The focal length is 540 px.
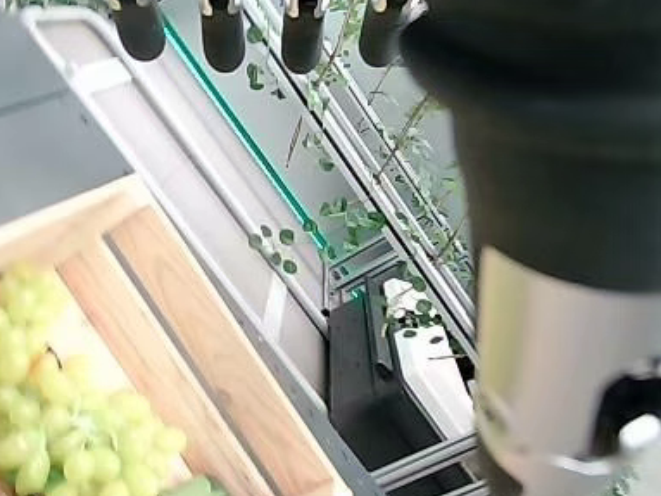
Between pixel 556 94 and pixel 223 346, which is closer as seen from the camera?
pixel 556 94

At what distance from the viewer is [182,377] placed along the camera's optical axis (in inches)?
18.39

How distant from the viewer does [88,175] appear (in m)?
0.586

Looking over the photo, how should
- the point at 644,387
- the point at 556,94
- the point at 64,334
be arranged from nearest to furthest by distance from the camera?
the point at 556,94 < the point at 644,387 < the point at 64,334

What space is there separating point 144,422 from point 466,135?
41.0 centimetres

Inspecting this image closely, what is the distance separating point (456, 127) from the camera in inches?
2.46

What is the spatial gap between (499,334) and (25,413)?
0.345 m

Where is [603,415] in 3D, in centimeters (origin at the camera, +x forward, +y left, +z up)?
(7.6, -3.6, -2.2)

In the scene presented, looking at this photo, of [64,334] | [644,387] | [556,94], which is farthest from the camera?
[64,334]

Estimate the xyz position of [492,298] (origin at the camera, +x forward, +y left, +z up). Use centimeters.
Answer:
(7.4, -2.1, -0.7)

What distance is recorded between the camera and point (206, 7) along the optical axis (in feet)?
0.569

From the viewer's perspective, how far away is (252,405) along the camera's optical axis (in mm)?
473

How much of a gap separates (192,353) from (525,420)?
418 millimetres

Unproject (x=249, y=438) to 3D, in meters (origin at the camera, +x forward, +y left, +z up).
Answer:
(0.476, 0.072, -0.165)

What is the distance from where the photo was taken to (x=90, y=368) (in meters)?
0.411

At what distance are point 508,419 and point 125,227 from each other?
41.7 cm

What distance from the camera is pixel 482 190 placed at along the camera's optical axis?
2.58 inches

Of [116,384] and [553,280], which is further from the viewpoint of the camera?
[116,384]

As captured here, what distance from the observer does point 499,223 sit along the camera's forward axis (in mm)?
66

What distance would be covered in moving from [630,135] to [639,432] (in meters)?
0.046

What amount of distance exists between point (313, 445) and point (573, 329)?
0.440m

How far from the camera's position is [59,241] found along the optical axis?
417 mm
